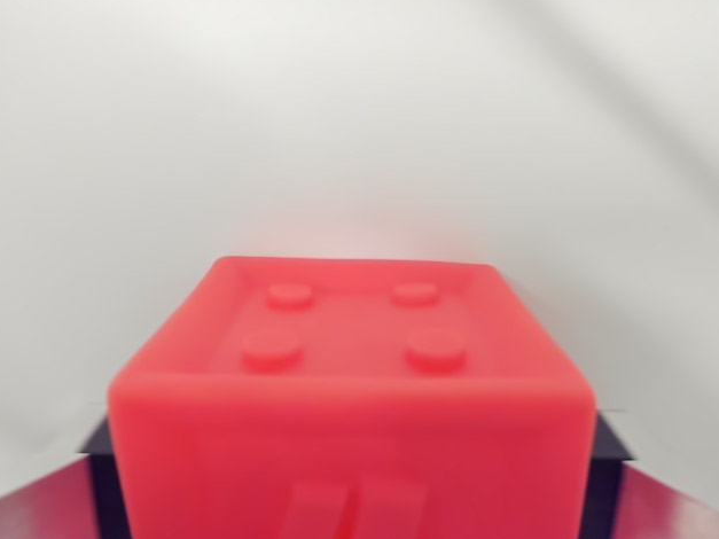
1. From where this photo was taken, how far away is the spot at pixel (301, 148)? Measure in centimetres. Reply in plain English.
Looking through the camera, the spot at pixel (301, 148) is about 10.3 cm away.
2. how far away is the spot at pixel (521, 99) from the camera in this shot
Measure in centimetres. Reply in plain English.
Seen from the camera, the spot at pixel (521, 99) lies at a depth of 10.0 cm.
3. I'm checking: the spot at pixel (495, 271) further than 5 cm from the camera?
Yes
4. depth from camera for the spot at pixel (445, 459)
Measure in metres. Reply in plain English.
Looking through the camera, the spot at pixel (445, 459) is about 0.075 m away.
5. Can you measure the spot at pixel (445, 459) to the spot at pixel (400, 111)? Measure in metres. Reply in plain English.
In the real scene, the spot at pixel (445, 459) and the spot at pixel (400, 111) are separated by 0.058 m, point to point.
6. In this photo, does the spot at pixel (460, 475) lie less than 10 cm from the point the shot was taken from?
Yes
